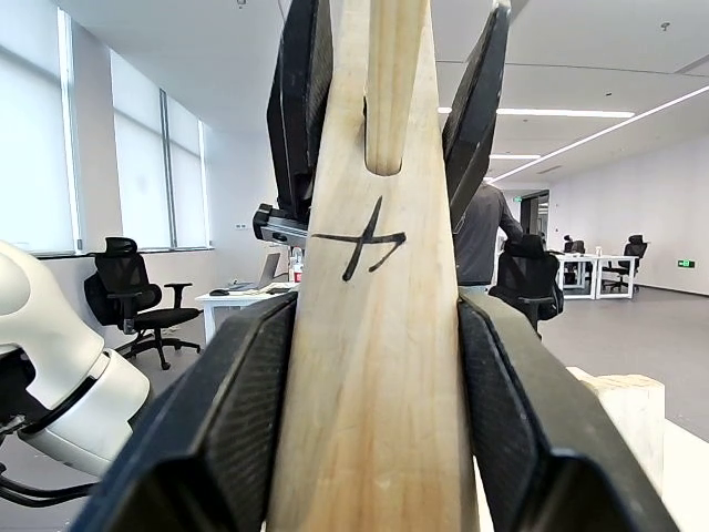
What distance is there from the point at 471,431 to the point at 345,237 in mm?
54

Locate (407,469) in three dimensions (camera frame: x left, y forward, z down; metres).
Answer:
(-0.008, 0.070, 0.039)

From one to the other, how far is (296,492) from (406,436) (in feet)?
0.084

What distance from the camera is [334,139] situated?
102mm

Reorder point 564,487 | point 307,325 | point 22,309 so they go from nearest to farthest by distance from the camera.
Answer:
point 564,487
point 307,325
point 22,309

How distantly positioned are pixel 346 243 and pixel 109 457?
290mm

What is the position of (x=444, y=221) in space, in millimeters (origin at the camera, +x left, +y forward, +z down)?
(-21, 92, -17)

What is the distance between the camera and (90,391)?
0.822 feet

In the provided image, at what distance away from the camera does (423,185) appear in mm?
93

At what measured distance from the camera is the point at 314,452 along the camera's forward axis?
0.236 feet

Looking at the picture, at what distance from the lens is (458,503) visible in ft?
0.227

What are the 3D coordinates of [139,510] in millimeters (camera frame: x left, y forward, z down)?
(40, 59, 40)

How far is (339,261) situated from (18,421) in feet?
0.949

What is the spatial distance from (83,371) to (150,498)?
0.257 meters

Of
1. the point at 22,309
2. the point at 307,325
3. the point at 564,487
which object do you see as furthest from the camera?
the point at 22,309

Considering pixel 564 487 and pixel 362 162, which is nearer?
pixel 564 487

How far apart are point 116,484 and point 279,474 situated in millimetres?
29

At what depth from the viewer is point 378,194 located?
0.090 meters

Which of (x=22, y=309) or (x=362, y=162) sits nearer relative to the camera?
(x=362, y=162)

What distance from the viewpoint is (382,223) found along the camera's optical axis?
0.287 feet

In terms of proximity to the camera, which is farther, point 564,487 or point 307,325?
point 307,325

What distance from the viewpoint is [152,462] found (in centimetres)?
6.1

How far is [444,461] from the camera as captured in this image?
71mm
